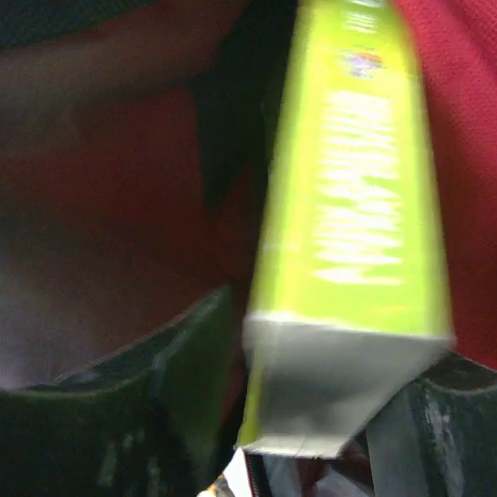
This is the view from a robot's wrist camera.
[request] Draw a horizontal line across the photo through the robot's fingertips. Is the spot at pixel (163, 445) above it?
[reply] no
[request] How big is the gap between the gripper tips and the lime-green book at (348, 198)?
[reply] 7.1 centimetres
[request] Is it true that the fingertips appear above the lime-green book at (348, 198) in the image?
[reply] no
